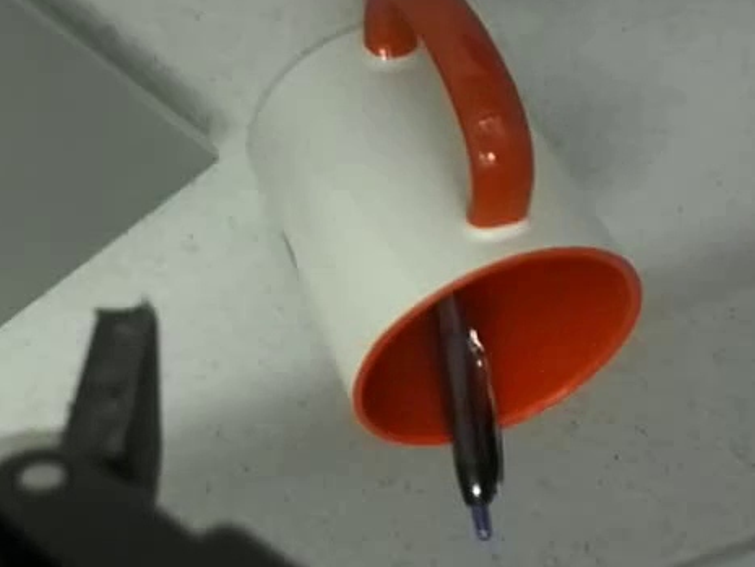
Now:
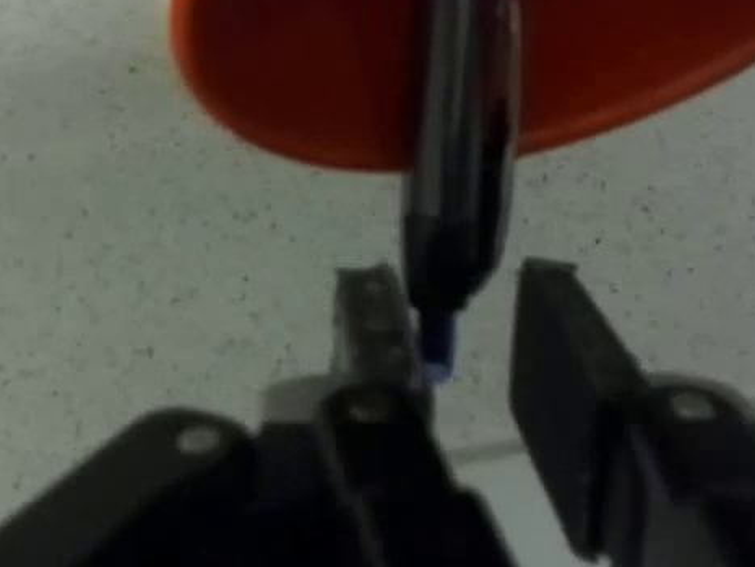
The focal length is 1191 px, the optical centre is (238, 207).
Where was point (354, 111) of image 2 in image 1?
[435, 418]
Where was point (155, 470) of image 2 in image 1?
on the gripper
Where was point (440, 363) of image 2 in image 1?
[486, 530]
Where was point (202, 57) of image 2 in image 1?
[369, 412]
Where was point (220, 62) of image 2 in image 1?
[375, 411]
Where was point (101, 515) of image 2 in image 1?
on the gripper
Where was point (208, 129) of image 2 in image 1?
[355, 431]
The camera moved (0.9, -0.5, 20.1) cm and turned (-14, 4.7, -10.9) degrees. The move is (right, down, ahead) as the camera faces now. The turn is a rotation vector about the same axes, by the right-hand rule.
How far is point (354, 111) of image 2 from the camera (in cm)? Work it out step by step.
In image 1: (435, 418)
Lens distortion: small
With the camera's turn undone = (435, 418) rotated by (14, -4.7, 10.9) degrees = (319, 149)
Shift in y = 149 − 111 = 38 px
Pixels from centre = 149 − 207 = -58 px
Depth = (focal length × move down − pixels from centre × move ahead) / shift = (1191 × (-0.5) − (-58) × 20.1) / 38 = (-595.5 − (-1165.8)) / 38 = 570.3 / 38 = 15.0 cm
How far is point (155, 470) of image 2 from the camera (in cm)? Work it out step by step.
In image 1: it moves with the camera, so can't triangulate
Depth by eye ≈ 11.5 cm
